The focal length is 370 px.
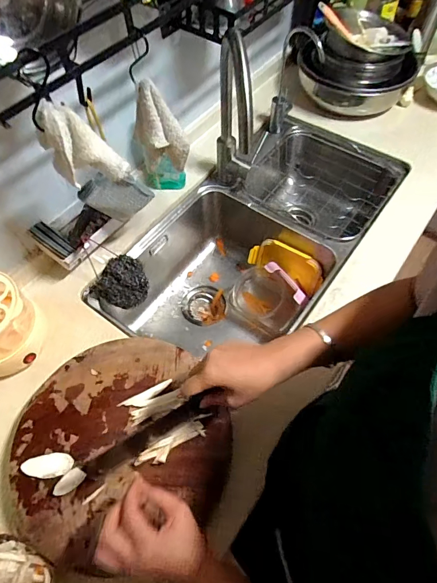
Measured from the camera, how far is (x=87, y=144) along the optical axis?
473mm

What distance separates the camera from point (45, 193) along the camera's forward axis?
0.670 meters

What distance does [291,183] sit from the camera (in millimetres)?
1018

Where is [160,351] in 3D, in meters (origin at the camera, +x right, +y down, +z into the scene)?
(-0.096, 0.099, 0.617)

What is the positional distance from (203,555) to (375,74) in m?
1.010

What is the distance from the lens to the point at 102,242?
0.738 metres

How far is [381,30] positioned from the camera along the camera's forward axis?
0.892 meters

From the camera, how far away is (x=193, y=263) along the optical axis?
3.249 ft

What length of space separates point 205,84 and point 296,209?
0.390 meters

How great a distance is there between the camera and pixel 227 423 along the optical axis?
55.6 cm

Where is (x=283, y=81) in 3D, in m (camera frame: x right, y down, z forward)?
(0.178, -0.579, 1.028)

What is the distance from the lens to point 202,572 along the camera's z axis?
415 millimetres

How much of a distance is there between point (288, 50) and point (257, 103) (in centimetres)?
15.3

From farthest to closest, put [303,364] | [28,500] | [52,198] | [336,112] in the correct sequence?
[336,112] → [52,198] → [28,500] → [303,364]

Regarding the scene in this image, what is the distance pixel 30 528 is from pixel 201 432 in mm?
256

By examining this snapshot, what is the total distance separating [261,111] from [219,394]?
95.1 centimetres

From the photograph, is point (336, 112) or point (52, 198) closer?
point (52, 198)

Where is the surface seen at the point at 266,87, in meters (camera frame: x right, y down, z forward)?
(0.138, -0.580, 1.059)

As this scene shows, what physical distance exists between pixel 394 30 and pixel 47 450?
1.159 meters

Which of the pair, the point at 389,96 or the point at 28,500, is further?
the point at 389,96

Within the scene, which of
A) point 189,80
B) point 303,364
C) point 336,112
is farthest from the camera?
point 336,112

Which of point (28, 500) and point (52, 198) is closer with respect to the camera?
point (28, 500)

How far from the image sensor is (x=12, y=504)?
1.676ft
